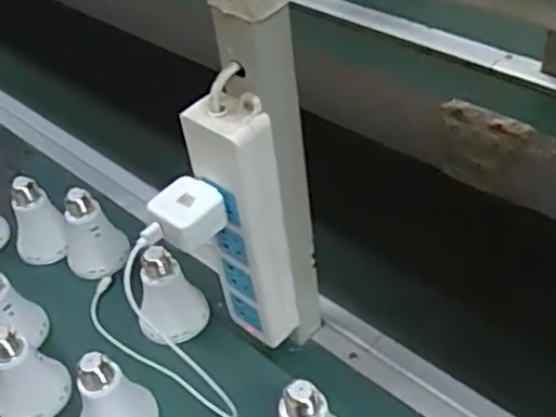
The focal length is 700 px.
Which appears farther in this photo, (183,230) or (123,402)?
(123,402)

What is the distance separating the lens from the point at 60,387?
23.65 inches

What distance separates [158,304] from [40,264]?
194 mm

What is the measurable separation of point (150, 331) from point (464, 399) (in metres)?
0.281

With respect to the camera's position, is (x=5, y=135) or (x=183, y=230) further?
(x=5, y=135)

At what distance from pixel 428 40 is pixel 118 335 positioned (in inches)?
24.18

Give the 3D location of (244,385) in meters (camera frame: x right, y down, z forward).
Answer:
(-0.029, 0.153, 0.608)

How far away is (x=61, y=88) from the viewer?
3.328 feet

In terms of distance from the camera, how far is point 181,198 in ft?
1.565

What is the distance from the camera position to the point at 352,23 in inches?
40.69

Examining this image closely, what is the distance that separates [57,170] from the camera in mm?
882

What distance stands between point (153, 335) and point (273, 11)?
35.3cm

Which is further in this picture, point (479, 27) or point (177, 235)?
point (479, 27)

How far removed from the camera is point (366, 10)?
1071 millimetres

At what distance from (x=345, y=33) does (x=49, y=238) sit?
0.543 meters

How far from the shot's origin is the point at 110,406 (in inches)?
21.36

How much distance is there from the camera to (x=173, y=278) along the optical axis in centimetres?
61.8

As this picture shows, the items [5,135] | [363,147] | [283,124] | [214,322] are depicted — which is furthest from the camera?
[5,135]

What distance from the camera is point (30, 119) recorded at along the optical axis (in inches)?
37.39

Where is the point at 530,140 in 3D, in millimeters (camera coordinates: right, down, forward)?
(244, -66, 693)

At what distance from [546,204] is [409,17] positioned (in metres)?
0.427

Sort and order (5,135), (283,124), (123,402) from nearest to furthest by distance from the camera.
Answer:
(283,124), (123,402), (5,135)

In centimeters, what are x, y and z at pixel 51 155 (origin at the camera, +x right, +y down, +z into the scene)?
(-29.5, -6.9, 90.2)
